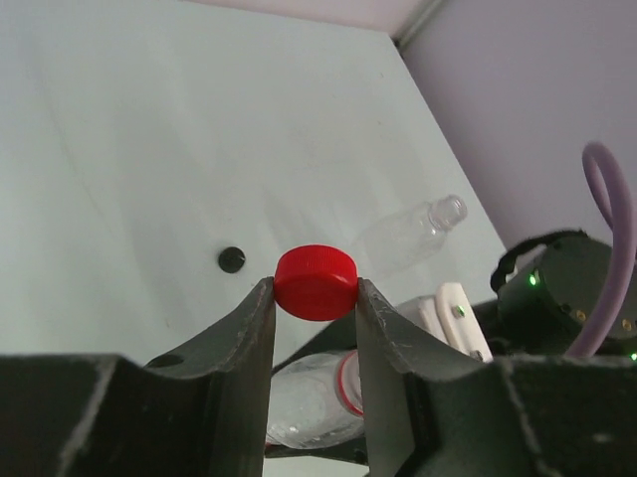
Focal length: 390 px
> Is it false that the bottle at (315, 412) is closer to the camera than the small round red plastic cap at (315, 277)?
Yes.
> If a portrait-mode effect kept the foreground crisp and blurred the background, which of the bottle at (315, 412) or the small round red plastic cap at (315, 277) would end up sharper?
The small round red plastic cap.
